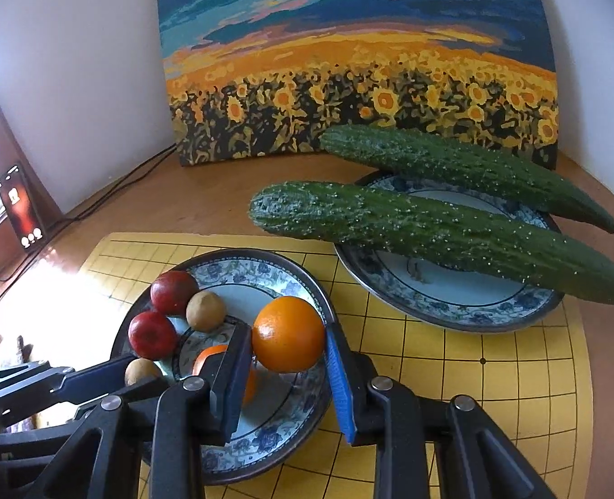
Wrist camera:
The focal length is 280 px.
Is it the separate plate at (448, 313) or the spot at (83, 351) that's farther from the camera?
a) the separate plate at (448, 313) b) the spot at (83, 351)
b) the spot at (83, 351)
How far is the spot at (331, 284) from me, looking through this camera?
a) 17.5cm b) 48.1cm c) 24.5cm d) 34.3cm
a) 17.5cm
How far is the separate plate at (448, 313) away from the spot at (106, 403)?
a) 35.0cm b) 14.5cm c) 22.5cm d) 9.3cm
b) 14.5cm
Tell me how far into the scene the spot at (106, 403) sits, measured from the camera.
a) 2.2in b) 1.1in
a) 2.2in
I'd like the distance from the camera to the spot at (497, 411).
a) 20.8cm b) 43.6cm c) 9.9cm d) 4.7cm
c) 9.9cm
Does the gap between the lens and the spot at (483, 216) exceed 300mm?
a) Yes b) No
b) No
